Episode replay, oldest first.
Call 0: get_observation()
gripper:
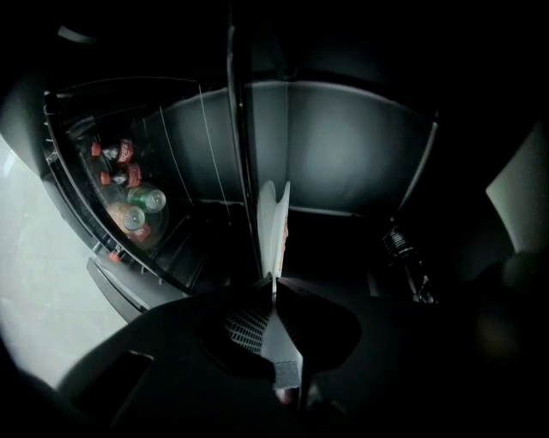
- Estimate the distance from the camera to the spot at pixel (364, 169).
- Close to 236 mm.
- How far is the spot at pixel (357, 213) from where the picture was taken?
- Somewhere near 310 mm.
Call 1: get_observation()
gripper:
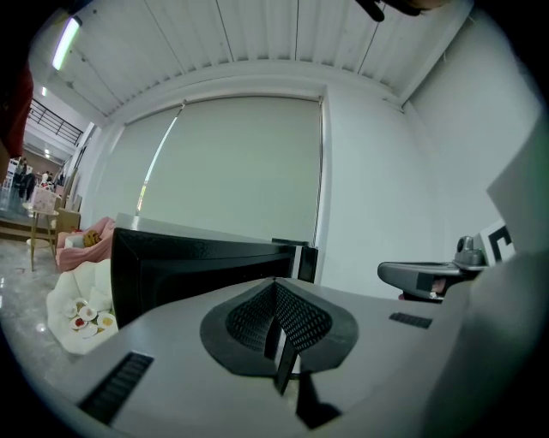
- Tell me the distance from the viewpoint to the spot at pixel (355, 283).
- The spot at pixel (355, 283) sits about 627 mm away.
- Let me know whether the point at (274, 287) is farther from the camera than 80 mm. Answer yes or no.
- yes
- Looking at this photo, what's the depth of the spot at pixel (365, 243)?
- About 663 mm.
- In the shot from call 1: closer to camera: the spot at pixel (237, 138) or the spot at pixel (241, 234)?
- The spot at pixel (241, 234) is nearer the lens.
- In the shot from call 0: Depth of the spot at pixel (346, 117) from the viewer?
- Estimated at 180 mm.
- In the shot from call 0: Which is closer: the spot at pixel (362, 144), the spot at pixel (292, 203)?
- The spot at pixel (362, 144).
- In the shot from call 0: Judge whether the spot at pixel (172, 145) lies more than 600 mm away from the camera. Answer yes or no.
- no
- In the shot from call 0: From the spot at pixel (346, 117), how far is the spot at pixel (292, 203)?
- Looks like 226 mm.
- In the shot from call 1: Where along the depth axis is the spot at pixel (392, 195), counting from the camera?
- Around 699 mm.
